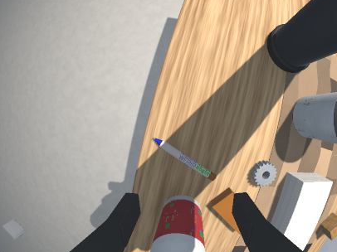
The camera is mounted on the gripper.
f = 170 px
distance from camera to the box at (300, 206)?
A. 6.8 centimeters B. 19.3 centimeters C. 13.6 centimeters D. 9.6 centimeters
B. 19.3 centimeters
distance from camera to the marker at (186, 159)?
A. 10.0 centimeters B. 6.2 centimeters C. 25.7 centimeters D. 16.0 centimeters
C. 25.7 centimeters
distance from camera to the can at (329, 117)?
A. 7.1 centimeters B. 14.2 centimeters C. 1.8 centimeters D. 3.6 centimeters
B. 14.2 centimeters
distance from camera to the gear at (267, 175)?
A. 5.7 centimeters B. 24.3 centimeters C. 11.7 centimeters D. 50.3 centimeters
B. 24.3 centimeters
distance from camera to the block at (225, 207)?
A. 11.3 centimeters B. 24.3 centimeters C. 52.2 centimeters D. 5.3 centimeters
B. 24.3 centimeters
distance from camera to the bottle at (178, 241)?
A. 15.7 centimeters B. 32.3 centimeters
A. 15.7 centimeters
